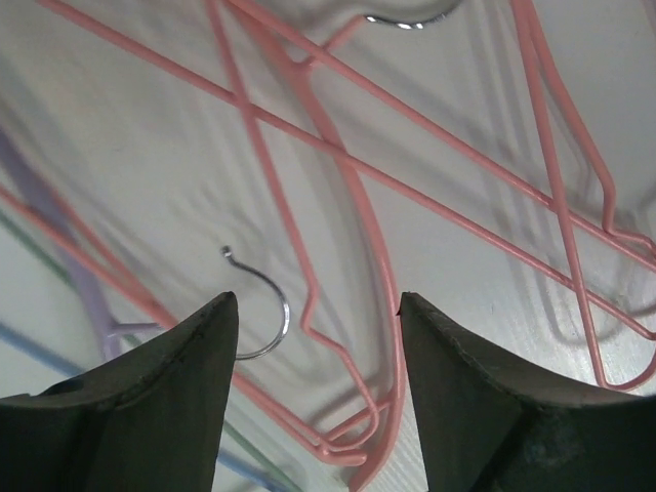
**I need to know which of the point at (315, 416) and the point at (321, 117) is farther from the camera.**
The point at (315, 416).

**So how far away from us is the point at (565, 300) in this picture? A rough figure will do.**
9 inches.

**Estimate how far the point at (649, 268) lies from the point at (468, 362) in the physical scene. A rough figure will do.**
7 inches.

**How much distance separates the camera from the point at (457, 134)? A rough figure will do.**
7 inches.

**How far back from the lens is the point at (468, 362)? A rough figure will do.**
3 inches.

